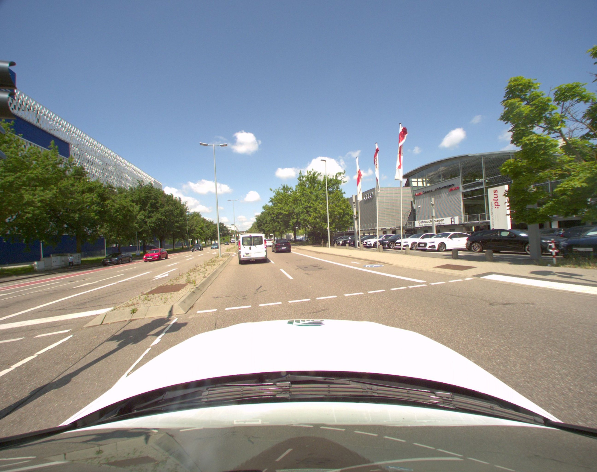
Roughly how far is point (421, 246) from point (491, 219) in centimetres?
534

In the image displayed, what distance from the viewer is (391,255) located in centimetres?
1384

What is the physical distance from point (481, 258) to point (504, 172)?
13.5ft

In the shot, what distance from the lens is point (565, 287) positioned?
5.32 m

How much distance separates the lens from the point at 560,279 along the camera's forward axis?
19.8ft

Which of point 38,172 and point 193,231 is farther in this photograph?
point 193,231

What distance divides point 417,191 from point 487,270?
1364 inches

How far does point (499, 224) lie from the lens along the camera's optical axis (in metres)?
15.9

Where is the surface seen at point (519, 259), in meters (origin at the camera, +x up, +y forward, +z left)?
(-1.07, 9.84, -9.57)

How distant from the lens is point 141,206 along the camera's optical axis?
157 ft

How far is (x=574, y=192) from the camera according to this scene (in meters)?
7.51

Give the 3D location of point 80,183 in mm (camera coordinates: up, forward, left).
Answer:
(6775, 29863, 29651)

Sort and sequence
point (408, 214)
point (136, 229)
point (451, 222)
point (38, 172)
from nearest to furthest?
point (38, 172), point (451, 222), point (136, 229), point (408, 214)

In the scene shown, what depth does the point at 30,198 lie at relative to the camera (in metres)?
17.7

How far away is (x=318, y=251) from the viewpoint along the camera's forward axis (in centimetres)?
2338

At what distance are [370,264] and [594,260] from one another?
7.68 m

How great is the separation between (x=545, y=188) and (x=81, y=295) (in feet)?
55.4

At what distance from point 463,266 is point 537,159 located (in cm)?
412

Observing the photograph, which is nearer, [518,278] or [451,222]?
[518,278]

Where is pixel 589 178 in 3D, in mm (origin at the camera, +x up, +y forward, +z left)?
(1596, 6380, -8179)

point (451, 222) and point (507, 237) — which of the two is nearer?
point (507, 237)

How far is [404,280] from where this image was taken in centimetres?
716

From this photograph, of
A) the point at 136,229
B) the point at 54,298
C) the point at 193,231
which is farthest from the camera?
the point at 193,231
